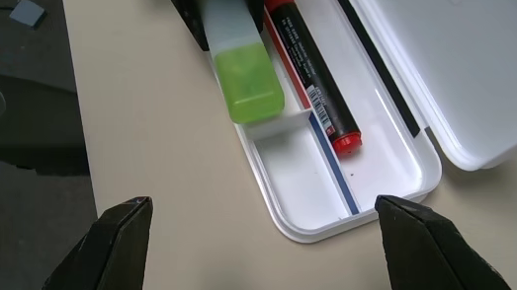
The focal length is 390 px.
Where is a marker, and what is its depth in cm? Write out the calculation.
Position in the image: (337, 121)
Edge pixels: (294, 68), (321, 55)
Span in pixels = √((321 − 294)² + (68 − 55)²) = 30 px
Physical span ≈ 1.6 cm
Distance = focal length × physical span / span in pixels = 390 × 1.6 / 30 = 20.8 cm
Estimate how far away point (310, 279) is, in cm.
18.8
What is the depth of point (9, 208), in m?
0.984
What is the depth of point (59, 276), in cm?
8.3
